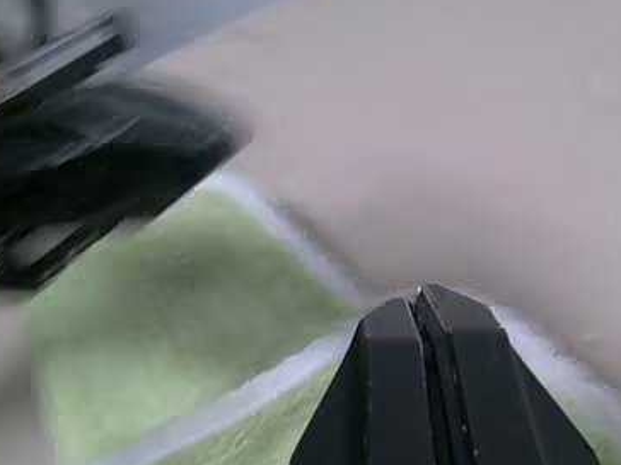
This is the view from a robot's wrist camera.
Comparing the surface at <481, 341> and the surface at <224, 298>, the more distant object is the surface at <224, 298>.
The estimated depth of the surface at <570, 438> from the camera is 6 centimetres.
Measured from the camera, the surface at <350, 285> is 27 centimetres away.
The surface at <342, 373> lies at roughly 8 centimetres from the camera.
With the surface at <19, 237> set to zero depth, the surface at <231, 302> sits at 10 centimetres.
